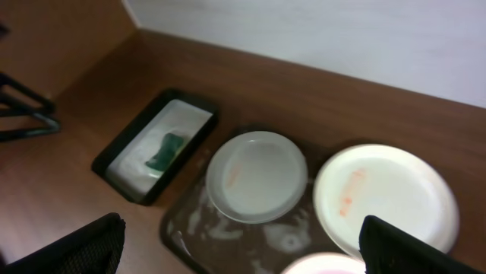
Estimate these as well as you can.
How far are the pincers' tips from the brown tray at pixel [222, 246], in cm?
35.7

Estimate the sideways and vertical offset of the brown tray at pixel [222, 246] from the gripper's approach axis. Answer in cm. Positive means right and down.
[-3.3, 27.1]

